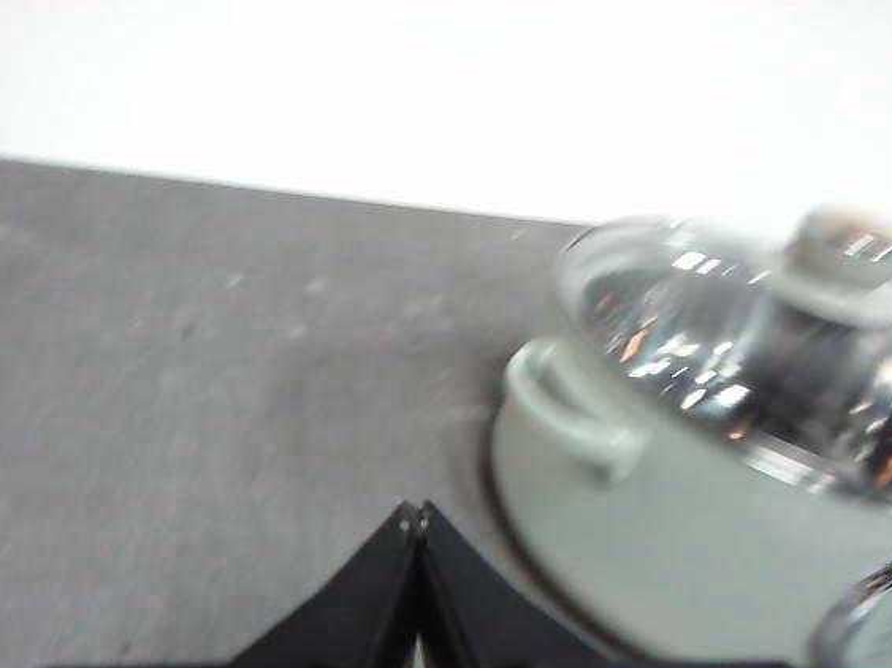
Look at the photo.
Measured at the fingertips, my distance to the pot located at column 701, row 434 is 17.9 centimeters.
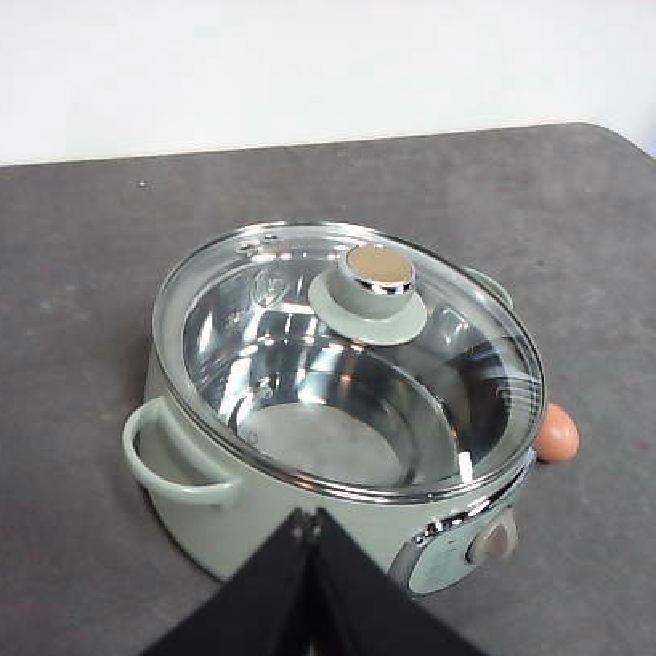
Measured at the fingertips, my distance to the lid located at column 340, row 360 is 40.2 centimeters.
